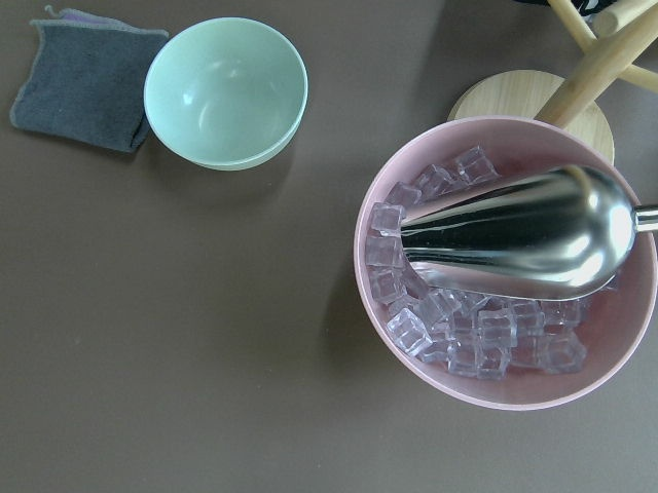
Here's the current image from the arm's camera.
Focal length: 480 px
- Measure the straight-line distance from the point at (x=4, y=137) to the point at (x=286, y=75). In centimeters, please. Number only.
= 27.3
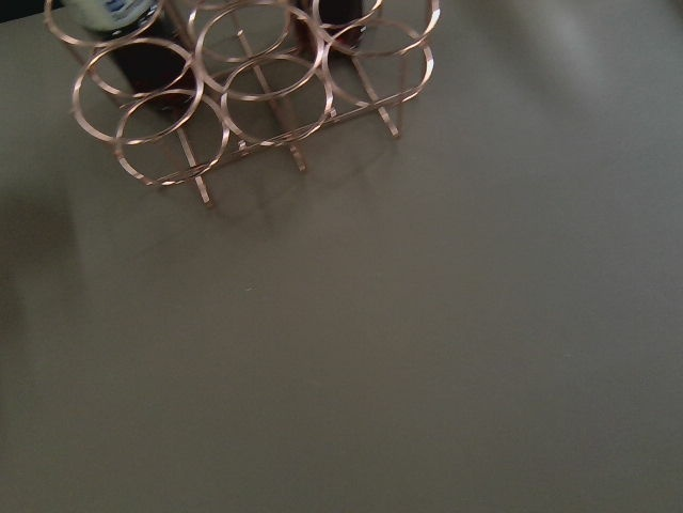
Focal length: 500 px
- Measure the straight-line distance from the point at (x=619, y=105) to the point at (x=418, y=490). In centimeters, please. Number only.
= 42.4
